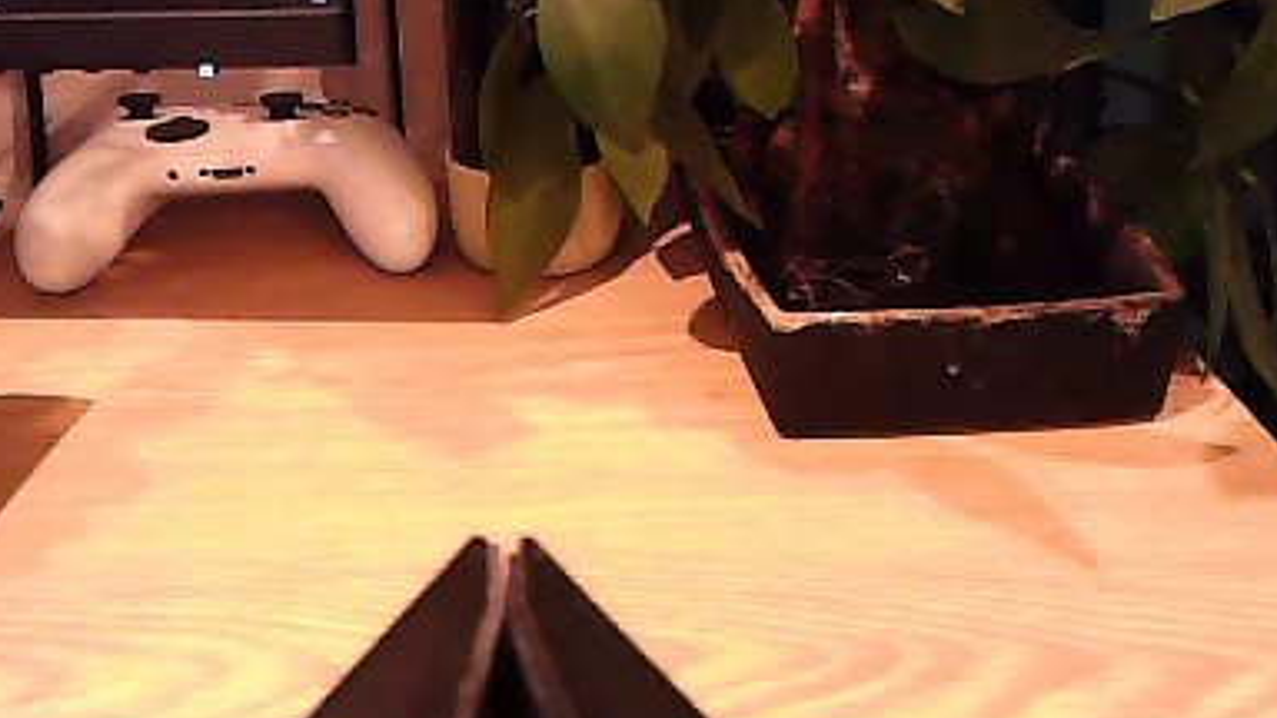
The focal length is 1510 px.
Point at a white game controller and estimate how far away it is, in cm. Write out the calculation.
Position in the image: (294, 141)
Edge pixels: (31, 196), (423, 173)
Span in the image = √((423 − 31)² + (196 − 173)²) = 393 px
Physical span ≈ 14.7 cm
Depth = focal length × physical span / span in the image = 1510 × 14.7 / 393 = 56.5 cm
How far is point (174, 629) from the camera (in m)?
0.379
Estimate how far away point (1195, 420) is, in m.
0.448
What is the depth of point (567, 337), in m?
0.515
